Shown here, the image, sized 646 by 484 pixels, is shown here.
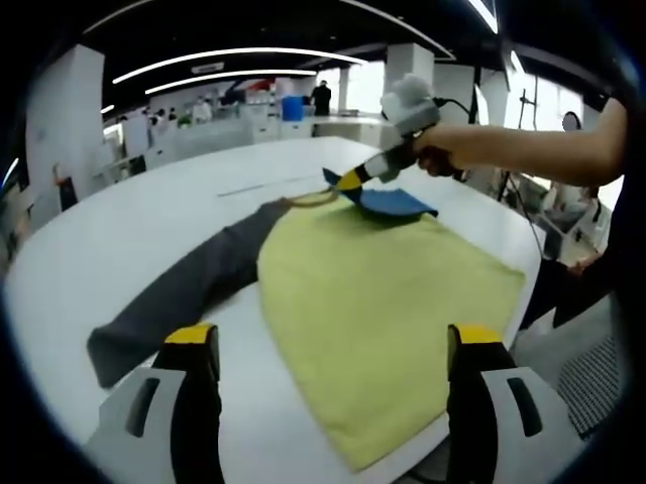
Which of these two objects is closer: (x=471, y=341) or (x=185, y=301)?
(x=471, y=341)

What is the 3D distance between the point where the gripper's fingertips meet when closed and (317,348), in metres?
0.087

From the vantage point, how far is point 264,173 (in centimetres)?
59.3

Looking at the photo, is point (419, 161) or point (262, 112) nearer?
point (419, 161)

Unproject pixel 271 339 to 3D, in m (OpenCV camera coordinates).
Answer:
(-0.062, 0.103, 0.196)

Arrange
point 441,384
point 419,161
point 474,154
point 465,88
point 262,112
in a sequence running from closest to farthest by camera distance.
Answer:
point 441,384 < point 474,154 < point 419,161 < point 262,112 < point 465,88

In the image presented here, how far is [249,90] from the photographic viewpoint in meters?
4.269

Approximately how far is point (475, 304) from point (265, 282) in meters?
0.277

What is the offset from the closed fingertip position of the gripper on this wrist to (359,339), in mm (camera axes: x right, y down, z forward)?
(31, 51, 74)

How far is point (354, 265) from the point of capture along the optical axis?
11.28 inches

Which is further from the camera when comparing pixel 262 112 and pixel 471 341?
pixel 262 112

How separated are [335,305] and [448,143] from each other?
23.2cm

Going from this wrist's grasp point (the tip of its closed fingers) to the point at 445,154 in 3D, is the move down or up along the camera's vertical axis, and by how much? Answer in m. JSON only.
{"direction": "up", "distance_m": 0.155}

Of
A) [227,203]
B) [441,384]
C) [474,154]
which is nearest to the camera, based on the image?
[441,384]

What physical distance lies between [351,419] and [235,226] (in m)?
0.343

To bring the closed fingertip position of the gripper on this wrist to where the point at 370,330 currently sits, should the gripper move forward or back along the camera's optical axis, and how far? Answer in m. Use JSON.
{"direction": "forward", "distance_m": 0.083}

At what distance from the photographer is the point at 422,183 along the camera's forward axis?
59.1 cm

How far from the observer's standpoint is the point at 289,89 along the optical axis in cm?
474.1

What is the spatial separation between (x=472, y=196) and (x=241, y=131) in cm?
114.2

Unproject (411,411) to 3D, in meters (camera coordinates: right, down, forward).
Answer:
(0.070, 0.152, 0.131)

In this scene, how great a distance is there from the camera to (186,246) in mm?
312

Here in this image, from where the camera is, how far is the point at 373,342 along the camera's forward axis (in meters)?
0.195

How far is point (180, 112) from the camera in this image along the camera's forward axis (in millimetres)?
3717

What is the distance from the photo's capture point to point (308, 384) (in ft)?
0.518

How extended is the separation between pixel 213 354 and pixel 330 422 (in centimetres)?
12.4

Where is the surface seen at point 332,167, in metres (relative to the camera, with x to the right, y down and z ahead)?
(0.004, -0.222, 0.650)

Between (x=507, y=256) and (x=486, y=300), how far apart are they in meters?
0.157
